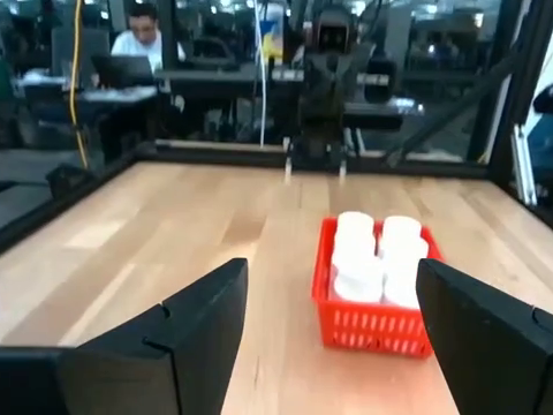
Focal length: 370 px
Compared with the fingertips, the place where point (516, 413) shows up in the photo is lower.
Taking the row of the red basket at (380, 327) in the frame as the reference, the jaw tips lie above it.
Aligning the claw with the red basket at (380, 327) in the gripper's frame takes 6.3 centimetres right and 13.6 centimetres down.
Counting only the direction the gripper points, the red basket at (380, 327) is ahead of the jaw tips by 15.6 centimetres.
